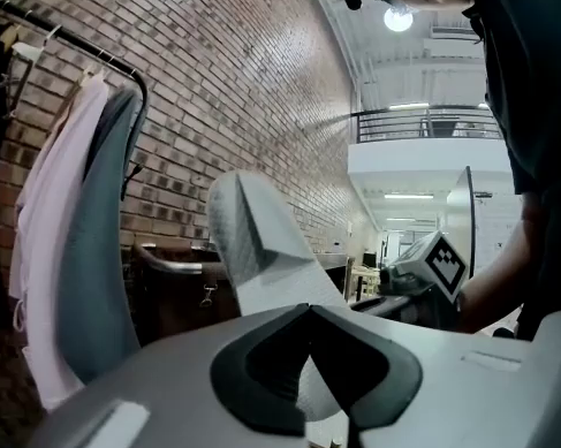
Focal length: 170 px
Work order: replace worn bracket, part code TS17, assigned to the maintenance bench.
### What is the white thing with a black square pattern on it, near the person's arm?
A printed visual marker

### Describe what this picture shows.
A wide-angle view past a gripper shows clothes hanging on a dark rail, a white object held up close, a person in dark clothing with a marker-covered device, and a tall room with an upper railing.

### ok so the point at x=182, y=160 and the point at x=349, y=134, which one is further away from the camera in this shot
The point at x=349, y=134

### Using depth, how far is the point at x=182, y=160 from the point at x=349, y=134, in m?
Approx. 3.37 m

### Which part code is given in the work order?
TS17

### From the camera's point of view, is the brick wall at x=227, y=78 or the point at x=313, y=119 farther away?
The point at x=313, y=119

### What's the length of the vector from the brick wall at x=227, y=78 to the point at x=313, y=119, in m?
Approx. 1.20 m

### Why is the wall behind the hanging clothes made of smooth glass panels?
The wall behind the clothes is brick, not glass panels.

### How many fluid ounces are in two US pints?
Two US pints equal 32 US fluid ounces.

